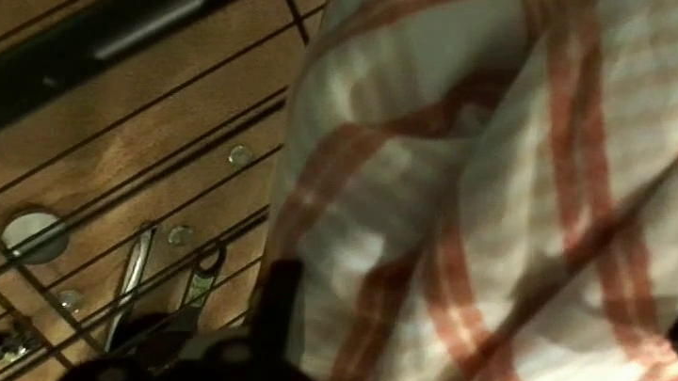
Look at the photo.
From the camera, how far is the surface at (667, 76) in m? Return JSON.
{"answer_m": 0.129}

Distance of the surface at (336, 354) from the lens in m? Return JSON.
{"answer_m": 0.155}

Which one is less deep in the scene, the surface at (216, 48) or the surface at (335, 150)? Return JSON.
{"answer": "surface at (335, 150)"}

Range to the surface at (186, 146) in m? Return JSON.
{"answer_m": 0.520}

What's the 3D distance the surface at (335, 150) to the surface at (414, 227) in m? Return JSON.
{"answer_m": 0.025}

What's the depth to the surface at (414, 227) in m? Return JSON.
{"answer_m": 0.149}

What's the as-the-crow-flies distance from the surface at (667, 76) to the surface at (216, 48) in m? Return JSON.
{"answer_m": 0.405}

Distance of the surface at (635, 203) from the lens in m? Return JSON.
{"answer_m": 0.136}

